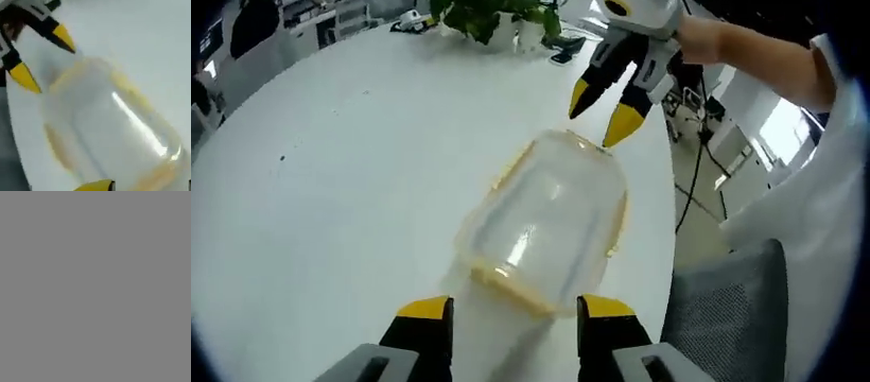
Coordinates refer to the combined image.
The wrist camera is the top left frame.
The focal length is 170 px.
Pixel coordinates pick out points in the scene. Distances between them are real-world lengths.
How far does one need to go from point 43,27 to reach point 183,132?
242 mm

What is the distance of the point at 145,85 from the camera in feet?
0.82

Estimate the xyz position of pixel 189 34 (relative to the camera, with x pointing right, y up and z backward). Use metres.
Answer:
(0.160, 0.111, -0.253)

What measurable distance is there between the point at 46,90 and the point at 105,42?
0.16 meters

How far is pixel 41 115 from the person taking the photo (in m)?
0.34

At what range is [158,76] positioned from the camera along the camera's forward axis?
0.806 ft

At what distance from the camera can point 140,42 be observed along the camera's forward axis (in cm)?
29.5

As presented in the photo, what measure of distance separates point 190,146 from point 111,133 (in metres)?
0.11

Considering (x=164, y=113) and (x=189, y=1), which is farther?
(x=189, y=1)

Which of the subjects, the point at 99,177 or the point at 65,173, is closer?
the point at 99,177

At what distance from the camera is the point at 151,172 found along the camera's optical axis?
191mm

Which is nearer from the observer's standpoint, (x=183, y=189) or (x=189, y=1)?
(x=183, y=189)

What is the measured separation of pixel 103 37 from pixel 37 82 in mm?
181

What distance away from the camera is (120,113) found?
9.85 inches

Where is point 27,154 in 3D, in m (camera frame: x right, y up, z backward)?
(-0.145, -0.113, -0.313)

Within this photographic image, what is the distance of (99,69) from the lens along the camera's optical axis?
310 millimetres

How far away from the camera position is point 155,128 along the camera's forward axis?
21.4cm
